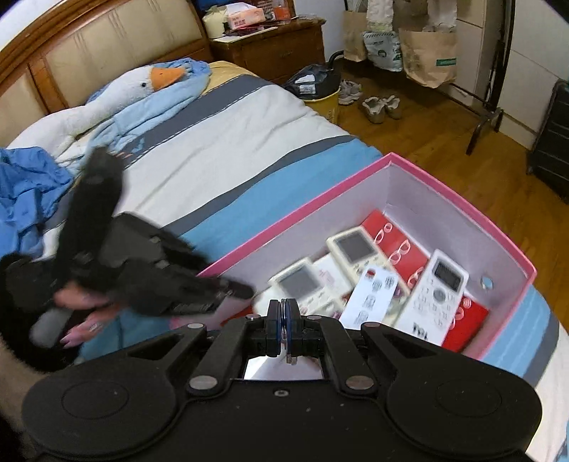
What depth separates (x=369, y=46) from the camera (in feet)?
3.435

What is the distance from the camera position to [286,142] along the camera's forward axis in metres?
0.479

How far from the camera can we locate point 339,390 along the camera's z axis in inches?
2.16

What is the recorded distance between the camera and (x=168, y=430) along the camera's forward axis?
0.040m

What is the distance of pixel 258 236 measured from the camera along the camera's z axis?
0.824 feet

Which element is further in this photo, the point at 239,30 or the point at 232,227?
the point at 239,30

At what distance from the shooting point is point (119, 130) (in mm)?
615

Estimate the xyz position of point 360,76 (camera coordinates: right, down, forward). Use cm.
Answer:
(51.4, -109.0, 137.8)

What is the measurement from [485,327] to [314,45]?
1162mm

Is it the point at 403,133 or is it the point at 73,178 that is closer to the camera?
the point at 73,178

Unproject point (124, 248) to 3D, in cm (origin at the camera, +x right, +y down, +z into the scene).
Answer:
(-11.1, 0.0, 16.7)

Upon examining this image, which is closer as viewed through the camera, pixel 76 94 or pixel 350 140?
pixel 350 140

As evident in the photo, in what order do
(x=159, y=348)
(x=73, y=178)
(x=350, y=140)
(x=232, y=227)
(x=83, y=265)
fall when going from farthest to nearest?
1. (x=73, y=178)
2. (x=350, y=140)
3. (x=232, y=227)
4. (x=83, y=265)
5. (x=159, y=348)

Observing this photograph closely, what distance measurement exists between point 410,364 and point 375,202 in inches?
11.35

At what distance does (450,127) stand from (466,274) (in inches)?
48.16

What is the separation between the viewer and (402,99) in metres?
1.212

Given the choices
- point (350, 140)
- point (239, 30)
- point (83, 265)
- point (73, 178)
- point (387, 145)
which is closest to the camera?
point (83, 265)

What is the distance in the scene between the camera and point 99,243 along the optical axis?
131 mm

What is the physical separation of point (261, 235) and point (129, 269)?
5.15 inches

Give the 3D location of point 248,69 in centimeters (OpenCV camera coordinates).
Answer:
(-12.1, -68.2, 84.2)

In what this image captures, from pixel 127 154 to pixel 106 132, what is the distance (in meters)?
0.157

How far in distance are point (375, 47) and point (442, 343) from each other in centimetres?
145.0

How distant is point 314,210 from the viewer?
0.890 feet
